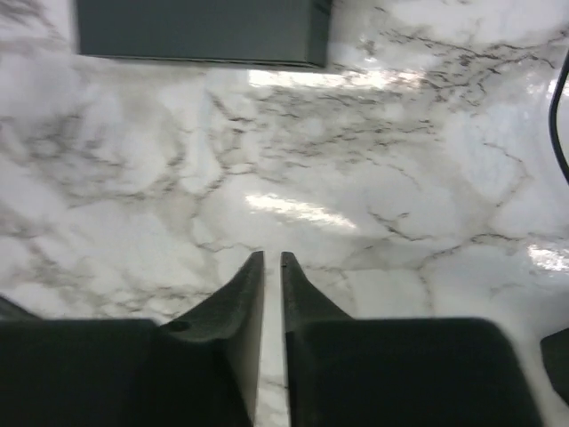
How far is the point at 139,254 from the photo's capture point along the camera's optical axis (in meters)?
0.272

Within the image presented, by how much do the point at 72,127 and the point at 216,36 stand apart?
173 mm

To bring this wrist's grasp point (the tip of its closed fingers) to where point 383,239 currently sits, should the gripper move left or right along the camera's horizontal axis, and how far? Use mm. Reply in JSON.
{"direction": "right", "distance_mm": 55}

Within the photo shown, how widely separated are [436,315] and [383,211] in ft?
0.193

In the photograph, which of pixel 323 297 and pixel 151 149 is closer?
pixel 323 297

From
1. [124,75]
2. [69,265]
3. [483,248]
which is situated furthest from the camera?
[69,265]

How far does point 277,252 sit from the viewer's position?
211 mm

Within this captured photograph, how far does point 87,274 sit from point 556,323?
34.0cm

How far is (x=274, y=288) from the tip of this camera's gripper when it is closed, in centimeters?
7.4

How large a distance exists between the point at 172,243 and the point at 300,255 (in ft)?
0.333

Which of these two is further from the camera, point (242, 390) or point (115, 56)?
point (115, 56)

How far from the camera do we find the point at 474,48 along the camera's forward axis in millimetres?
142

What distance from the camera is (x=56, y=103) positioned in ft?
0.902

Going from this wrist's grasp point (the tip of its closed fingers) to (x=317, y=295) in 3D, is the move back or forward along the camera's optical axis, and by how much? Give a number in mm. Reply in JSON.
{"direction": "back", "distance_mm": 54}

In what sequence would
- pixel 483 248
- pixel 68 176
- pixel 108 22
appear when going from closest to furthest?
pixel 483 248 < pixel 108 22 < pixel 68 176

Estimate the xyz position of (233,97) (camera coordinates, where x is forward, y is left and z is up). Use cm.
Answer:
(19.9, 3.1, 6.7)

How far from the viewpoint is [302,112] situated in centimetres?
18.2

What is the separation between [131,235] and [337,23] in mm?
209

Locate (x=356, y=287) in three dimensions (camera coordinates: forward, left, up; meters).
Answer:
(0.192, -0.038, -0.040)

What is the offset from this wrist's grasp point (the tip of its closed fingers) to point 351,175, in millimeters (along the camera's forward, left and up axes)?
(29, -39, 40)

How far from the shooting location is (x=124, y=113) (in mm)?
242

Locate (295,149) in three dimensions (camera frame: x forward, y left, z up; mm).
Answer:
(189, -5, 35)

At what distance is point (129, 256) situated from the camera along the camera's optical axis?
0.278m

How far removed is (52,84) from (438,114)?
0.285 m

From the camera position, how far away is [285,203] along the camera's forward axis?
0.200m

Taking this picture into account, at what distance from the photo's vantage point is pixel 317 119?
0.589 feet

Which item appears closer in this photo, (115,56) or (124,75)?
(115,56)
